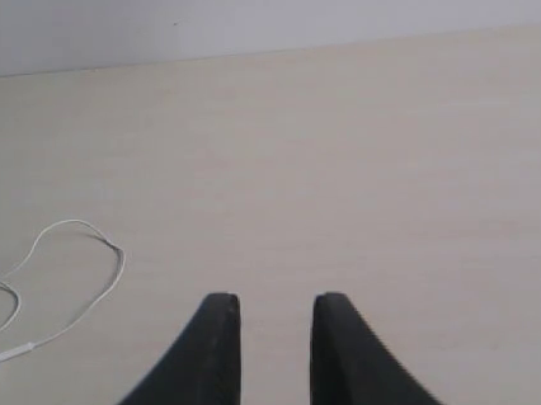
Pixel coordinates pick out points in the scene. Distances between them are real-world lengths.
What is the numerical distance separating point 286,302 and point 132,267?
111mm

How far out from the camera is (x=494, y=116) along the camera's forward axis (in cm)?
53.1

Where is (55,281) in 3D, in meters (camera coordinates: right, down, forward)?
(-0.142, 0.052, 0.421)

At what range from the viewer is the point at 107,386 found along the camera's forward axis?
0.349m

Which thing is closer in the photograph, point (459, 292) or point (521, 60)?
point (459, 292)

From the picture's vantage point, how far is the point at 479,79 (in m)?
0.585

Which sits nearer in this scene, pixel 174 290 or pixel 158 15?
pixel 174 290

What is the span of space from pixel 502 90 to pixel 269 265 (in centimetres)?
29.6

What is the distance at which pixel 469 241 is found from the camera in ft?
1.346

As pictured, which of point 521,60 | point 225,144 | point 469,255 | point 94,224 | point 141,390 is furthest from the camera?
point 521,60

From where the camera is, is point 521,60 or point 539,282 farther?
point 521,60

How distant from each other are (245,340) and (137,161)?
0.223 meters

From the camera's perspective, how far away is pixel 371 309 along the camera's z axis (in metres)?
0.373

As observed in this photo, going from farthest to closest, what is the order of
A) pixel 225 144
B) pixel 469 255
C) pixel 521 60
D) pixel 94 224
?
pixel 521 60 > pixel 225 144 > pixel 94 224 > pixel 469 255

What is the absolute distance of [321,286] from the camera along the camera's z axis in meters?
0.392

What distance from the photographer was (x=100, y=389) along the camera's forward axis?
348mm

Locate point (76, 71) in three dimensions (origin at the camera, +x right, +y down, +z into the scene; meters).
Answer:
(-0.216, -0.146, 0.693)

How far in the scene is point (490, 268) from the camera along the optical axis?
389 millimetres

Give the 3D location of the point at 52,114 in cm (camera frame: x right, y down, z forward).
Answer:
(-21.4, -8.6, 61.5)

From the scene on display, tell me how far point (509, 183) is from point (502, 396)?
0.184 metres

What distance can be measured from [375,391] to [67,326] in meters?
0.336

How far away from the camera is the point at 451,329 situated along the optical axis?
35.5cm

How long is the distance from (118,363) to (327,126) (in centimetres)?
27.8
